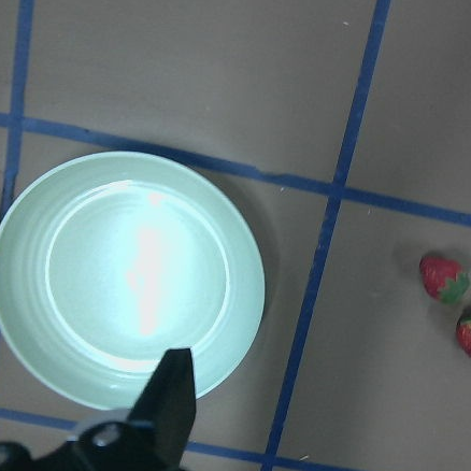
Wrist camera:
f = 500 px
Q1. How wide is the small red strawberry at pixel column 445, row 279 from the gripper's point of view (metres)? Roughly is fine. Leave out the unit.
A1. 0.03

Q2. Estimate the distance from the camera to the small red strawberry at pixel column 445, row 279. In metres, please. Roughly is fine. Leave out the unit.
A2. 0.37

Q3. What's the distance to the plate from the camera position (metres)? Roughly is fine. Leave out the unit.
A3. 0.38

